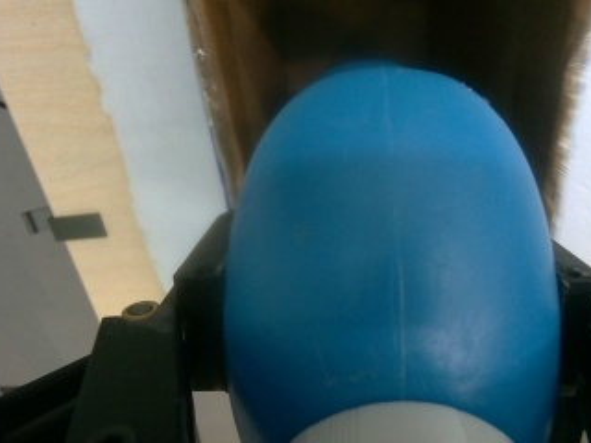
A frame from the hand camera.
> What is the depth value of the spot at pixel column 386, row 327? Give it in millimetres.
Around 60 mm.
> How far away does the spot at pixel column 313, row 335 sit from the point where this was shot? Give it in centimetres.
It's 6.3 cm away.
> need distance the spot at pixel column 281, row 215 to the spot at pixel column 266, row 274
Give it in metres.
That's roughly 0.011 m.
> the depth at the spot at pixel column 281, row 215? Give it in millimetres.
Close to 71 mm.
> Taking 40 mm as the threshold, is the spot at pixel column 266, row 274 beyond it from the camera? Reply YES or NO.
YES
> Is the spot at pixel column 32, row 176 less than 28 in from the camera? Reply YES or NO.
NO
